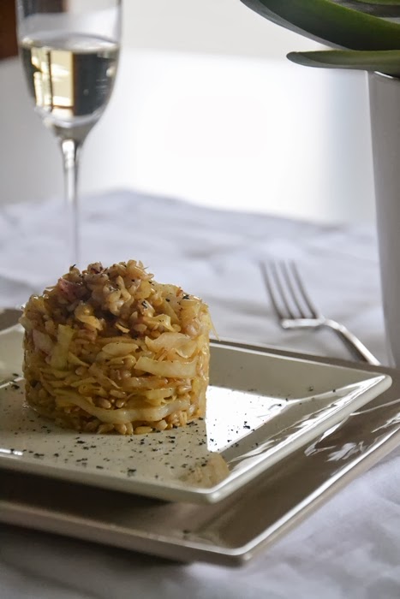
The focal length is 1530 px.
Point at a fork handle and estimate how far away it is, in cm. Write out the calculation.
Position in the image: (351, 342)
Edge pixels: (325, 318), (379, 365)
Size in the image = √((379 − 325)² + (365 − 318)²) = 72 px
Real size ≈ 3.7 cm
Distance = focal length × real size / size in the image = 1530 × 3.7 / 72 = 78.6 cm
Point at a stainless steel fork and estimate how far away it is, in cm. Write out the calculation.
Position in the image: (303, 306)
Edge pixels: (260, 267), (379, 364)
Size in the image = √((379 − 260)² + (364 − 267)²) = 154 px
Real size ≈ 8.6 cm
Distance = focal length × real size / size in the image = 1530 × 8.6 / 154 = 85.4 cm
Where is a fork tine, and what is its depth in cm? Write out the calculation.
Position in the image: (301, 289)
Edge pixels: (288, 263), (315, 317)
Size in the image = √((315 − 288)² + (317 − 263)²) = 60 px
Real size ≈ 3.5 cm
Distance = focal length × real size / size in the image = 1530 × 3.5 / 60 = 89.2 cm
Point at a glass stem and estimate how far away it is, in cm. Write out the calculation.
Position in the image: (72, 198)
Edge pixels: (70, 139), (74, 263)
Size in the image = √((74 − 70)² + (263 − 139)²) = 124 px
Real size ≈ 7.2 cm
Distance = focal length × real size / size in the image = 1530 × 7.2 / 124 = 88.8 cm
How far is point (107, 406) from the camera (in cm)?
65.5
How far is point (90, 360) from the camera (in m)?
0.660
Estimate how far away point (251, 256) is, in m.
0.972
